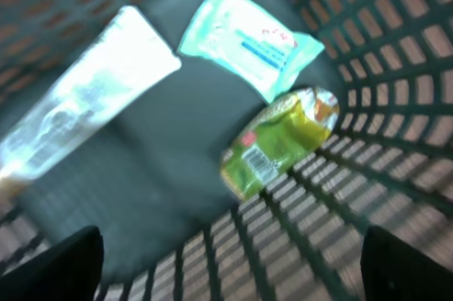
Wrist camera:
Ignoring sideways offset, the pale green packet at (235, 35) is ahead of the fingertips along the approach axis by 9.9 inches.
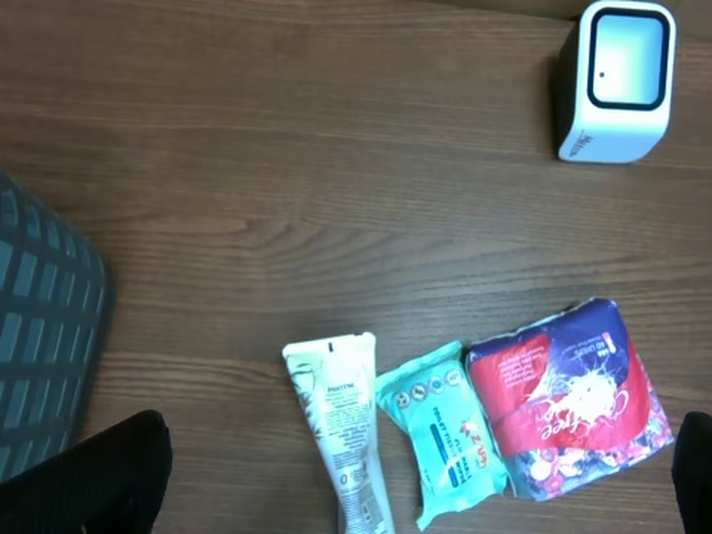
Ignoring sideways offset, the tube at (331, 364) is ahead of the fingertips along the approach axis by 9.5 inches.
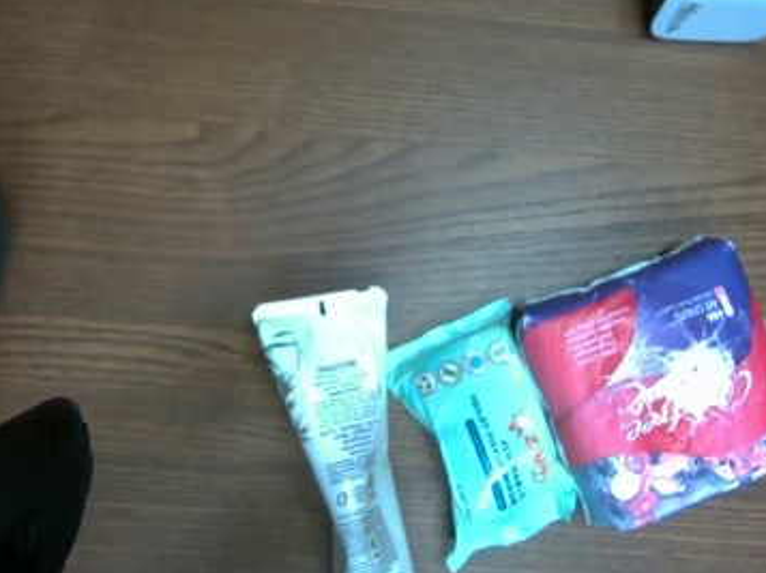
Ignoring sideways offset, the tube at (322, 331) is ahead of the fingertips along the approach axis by 9.2 inches.
